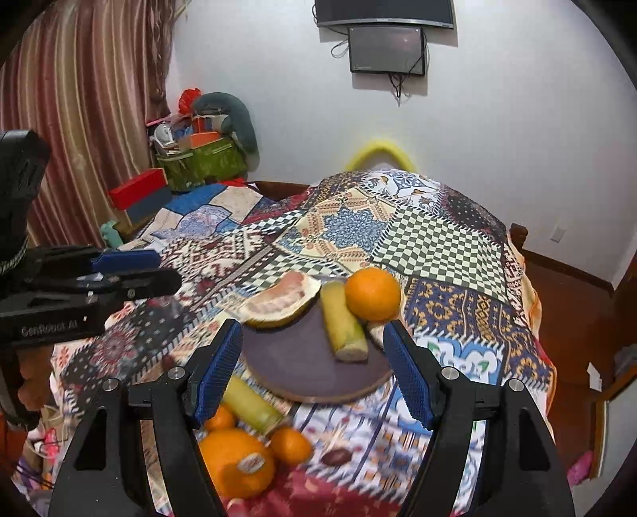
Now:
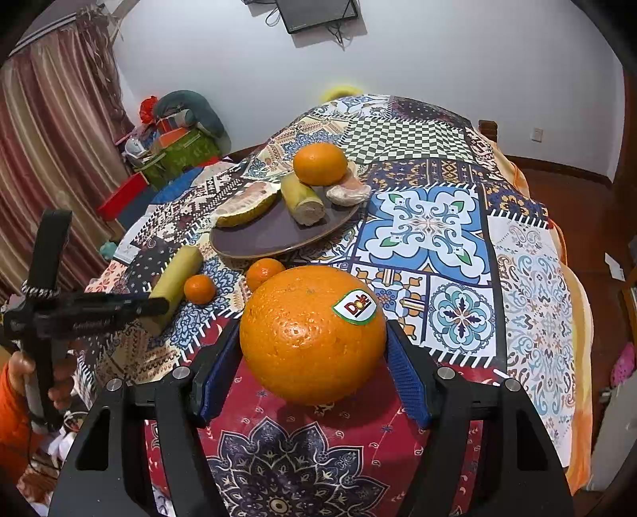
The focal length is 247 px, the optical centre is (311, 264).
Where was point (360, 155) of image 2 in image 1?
[402, 261]
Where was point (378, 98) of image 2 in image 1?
[429, 184]
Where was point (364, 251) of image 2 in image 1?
[395, 412]
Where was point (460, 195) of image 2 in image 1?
[488, 356]
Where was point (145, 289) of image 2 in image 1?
[155, 360]
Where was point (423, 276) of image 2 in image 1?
hidden
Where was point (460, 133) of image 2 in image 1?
[498, 252]
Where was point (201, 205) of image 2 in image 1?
[226, 270]
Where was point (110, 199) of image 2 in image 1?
[126, 185]
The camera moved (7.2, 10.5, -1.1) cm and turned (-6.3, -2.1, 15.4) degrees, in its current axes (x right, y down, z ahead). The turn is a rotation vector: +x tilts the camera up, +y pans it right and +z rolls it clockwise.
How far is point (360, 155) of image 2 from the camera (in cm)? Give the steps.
Match in image 1: (402, 261)
Lens distortion: too large to triangulate
Depth ≈ 41.0 cm
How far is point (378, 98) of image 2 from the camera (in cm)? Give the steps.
Match in image 1: (429, 184)
Lens distortion: too large to triangulate
Depth ≈ 53.8 cm
